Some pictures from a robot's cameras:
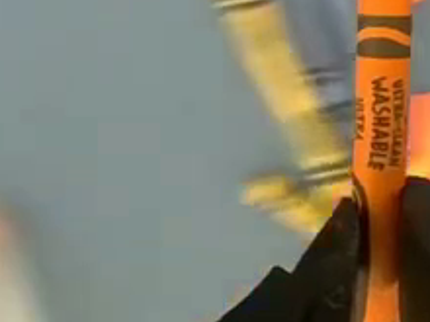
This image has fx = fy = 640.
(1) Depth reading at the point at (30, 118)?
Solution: 23 cm
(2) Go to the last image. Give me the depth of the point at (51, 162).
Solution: 23 cm
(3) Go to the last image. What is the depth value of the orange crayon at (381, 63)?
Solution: 9 cm
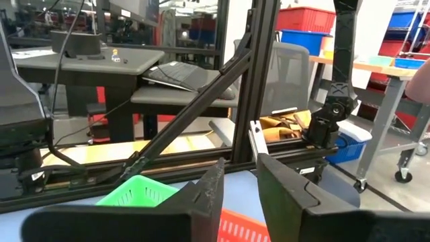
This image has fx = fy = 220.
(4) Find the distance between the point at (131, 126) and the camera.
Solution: 68 cm
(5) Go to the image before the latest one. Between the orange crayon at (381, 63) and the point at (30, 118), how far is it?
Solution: 16 cm
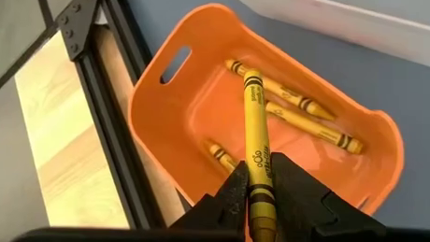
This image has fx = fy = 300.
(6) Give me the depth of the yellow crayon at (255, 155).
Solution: 10 cm
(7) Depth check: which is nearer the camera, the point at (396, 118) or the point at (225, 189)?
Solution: The point at (225, 189)
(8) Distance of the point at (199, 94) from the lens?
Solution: 25 cm
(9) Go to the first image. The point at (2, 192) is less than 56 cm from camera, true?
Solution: Yes
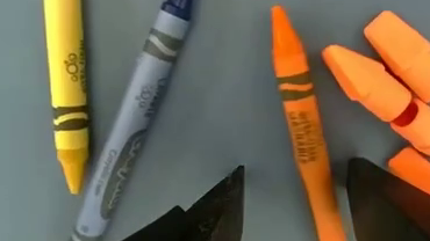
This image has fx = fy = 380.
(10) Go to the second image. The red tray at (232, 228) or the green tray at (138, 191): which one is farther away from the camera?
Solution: The green tray
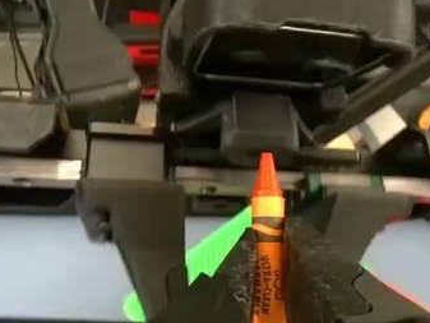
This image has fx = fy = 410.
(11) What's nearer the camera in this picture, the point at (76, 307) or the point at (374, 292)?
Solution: The point at (374, 292)
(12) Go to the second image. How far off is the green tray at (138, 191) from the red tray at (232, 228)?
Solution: 14 cm
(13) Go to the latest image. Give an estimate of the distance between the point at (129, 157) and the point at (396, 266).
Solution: 35 cm
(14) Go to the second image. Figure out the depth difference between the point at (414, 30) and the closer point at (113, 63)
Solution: 196 cm
